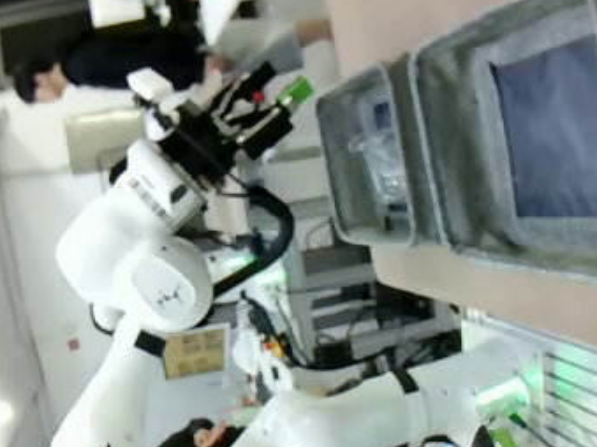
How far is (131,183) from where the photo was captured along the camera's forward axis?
66.8cm

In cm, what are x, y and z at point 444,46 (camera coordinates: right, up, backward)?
(14.6, 17.9, -62.1)

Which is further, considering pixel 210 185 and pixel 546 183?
pixel 210 185

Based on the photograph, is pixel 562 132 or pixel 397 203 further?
pixel 397 203

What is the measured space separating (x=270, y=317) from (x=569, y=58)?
2151 millimetres

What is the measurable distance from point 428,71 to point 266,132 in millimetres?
198

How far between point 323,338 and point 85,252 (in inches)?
80.15

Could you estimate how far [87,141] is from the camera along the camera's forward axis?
622.6cm

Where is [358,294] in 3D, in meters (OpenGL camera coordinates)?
(0.265, -0.312, -2.822)

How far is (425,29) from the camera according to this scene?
775mm

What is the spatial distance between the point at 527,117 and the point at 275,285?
1867 mm

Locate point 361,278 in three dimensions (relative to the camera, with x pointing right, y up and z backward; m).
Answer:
(0.266, -0.230, -2.687)

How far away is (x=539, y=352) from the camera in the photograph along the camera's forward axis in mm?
882

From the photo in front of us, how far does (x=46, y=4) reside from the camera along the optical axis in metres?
5.604

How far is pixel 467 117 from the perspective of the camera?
0.664 meters

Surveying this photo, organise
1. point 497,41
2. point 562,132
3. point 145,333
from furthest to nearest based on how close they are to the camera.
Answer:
point 145,333
point 497,41
point 562,132

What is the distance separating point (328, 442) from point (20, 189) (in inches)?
231.40

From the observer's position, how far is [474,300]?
0.782 metres

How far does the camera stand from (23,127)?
597.0 cm

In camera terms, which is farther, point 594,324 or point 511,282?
point 511,282

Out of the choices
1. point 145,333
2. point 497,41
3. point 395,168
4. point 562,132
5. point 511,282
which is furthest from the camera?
point 395,168

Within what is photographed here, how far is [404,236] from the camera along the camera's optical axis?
32.53 inches

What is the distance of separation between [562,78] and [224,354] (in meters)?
2.969
